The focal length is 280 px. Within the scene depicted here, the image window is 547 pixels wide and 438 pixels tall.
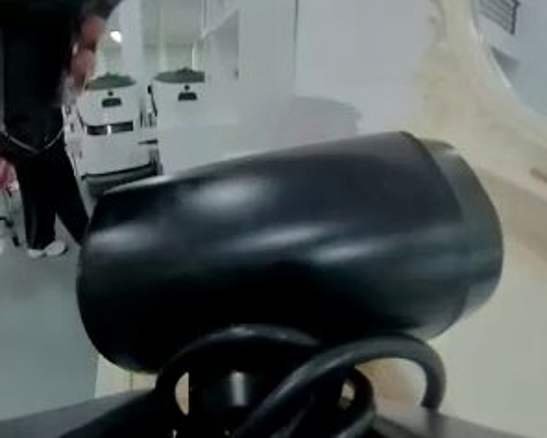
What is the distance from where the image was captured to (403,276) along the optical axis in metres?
0.080

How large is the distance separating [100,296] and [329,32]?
1.040 m

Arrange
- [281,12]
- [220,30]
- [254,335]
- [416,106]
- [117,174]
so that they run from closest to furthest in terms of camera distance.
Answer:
[254,335] < [416,106] < [281,12] < [220,30] < [117,174]

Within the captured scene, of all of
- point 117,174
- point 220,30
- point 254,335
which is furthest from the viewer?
point 117,174

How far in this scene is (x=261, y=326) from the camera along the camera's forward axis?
3.11 inches

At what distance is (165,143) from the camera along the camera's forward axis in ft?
3.554

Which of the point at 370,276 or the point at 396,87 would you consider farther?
the point at 396,87

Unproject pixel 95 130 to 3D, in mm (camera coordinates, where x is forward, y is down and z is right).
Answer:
(1684, -647, -1205)

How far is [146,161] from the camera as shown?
74.47 inches

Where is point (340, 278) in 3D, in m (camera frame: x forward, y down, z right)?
(0.080, 0.017, 0.020)

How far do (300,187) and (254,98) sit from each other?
1148 millimetres

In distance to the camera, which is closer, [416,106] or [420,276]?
[420,276]

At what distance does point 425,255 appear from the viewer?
80mm

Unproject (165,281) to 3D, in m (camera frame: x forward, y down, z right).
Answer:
(0.079, 0.019, -0.033)

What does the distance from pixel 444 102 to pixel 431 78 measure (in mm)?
62

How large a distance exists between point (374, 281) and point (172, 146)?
1.153 metres

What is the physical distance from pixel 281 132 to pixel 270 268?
3.905ft

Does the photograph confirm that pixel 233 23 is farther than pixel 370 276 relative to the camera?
Yes

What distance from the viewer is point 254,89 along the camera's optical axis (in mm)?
1108

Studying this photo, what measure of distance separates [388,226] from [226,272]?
5.0 centimetres

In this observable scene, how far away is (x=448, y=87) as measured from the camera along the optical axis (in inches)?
19.51

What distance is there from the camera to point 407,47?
0.580 m

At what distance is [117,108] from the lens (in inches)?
67.49
